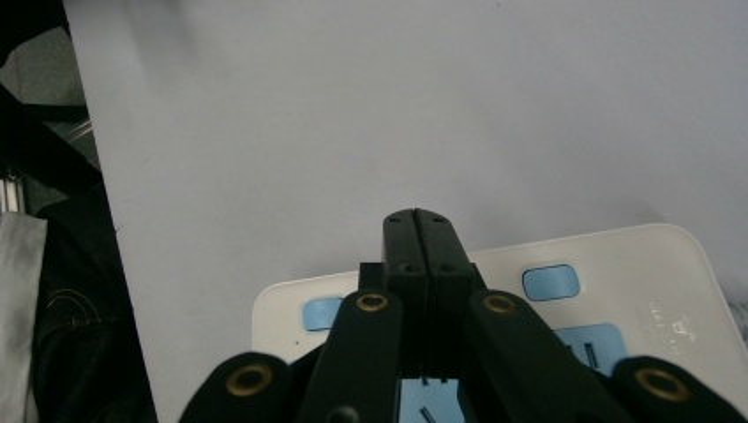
Question: Depth estimate for the small blue switch at pixel (549, 282), please. Report lengths in inches. No need to be exact. Write numbers in words.
Answer: Five inches

